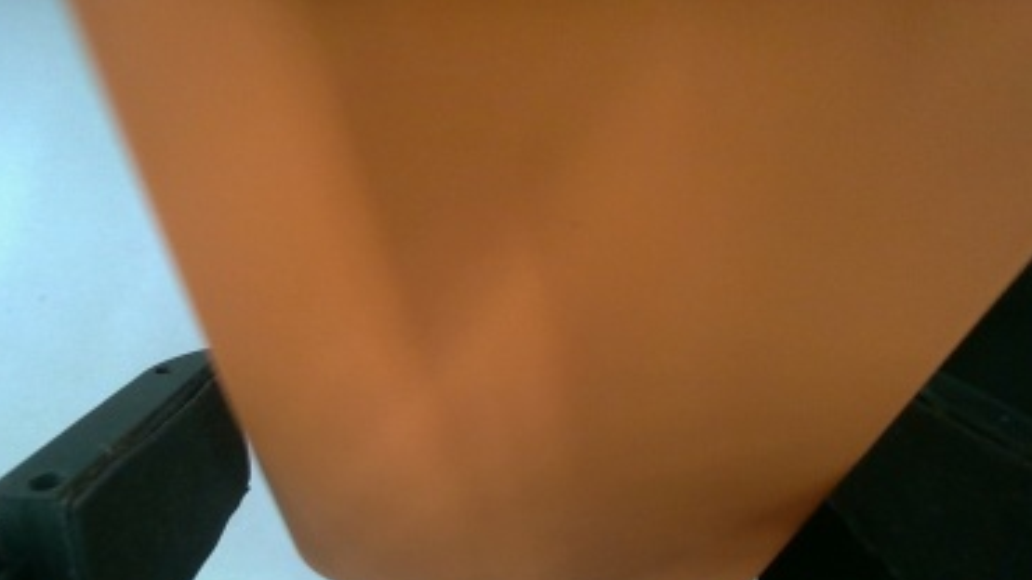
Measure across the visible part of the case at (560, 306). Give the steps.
Physical size ≈ 6.9 cm
Opposite edges: (196, 306), (988, 306)
Size in the image = 988 − 196 = 792 px
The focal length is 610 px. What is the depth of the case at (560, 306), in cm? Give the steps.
Depth = focal length × physical size / size in the image = 610 × 6.9 / 792 = 5.3 cm
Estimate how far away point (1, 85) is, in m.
0.19
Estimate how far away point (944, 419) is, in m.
0.06
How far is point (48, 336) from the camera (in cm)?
16.5
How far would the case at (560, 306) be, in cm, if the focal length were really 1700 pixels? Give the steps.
Depth = focal length × physical size / size in the image = 1700 × 6.9 / 792 = 14.8 cm
